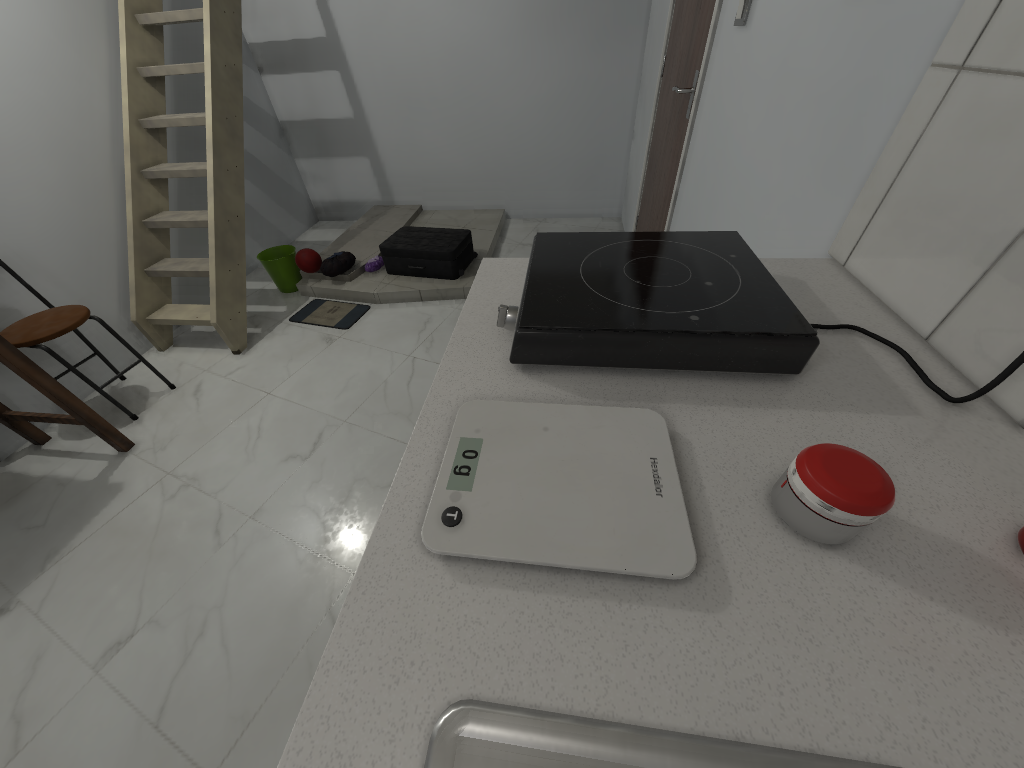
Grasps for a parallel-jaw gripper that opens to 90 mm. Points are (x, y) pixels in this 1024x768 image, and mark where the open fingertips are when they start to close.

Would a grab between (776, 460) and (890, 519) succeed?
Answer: Yes

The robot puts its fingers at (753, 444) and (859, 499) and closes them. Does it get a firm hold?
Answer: No

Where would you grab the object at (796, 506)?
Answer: [[775, 457], [888, 535]]

